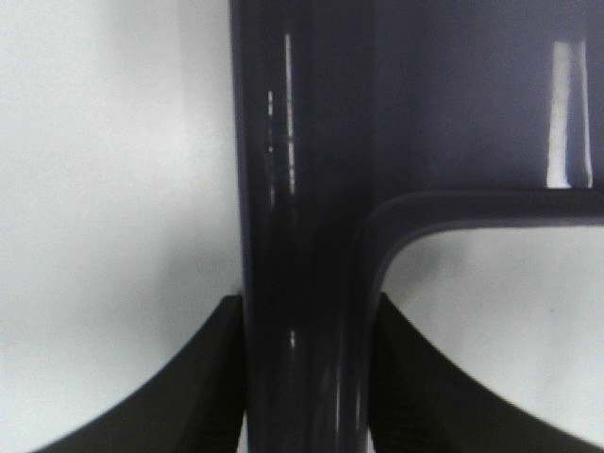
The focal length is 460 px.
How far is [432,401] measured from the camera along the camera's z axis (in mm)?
72

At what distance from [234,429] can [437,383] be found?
48 millimetres

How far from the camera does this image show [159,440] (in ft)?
0.203

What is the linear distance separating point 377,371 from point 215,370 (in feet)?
0.117

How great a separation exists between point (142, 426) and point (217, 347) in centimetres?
2.5

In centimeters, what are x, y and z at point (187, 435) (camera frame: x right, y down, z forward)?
(-1.5, 3.1, 6.3)

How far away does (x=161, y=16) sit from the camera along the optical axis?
0.391 ft

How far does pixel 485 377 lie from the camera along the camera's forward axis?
0.152 metres

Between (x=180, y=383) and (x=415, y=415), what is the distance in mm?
38

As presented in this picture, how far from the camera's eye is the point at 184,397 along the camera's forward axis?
2.91 inches

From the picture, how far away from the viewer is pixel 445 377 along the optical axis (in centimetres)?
8.0

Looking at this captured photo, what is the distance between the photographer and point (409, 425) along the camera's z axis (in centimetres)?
7.7

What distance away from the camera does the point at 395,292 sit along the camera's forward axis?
0.471ft

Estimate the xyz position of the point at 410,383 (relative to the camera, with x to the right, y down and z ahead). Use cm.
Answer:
(1.8, 3.0, 7.8)

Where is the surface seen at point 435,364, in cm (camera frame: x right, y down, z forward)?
(2.4, 2.8, 8.4)

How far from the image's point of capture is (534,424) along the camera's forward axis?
6.6cm
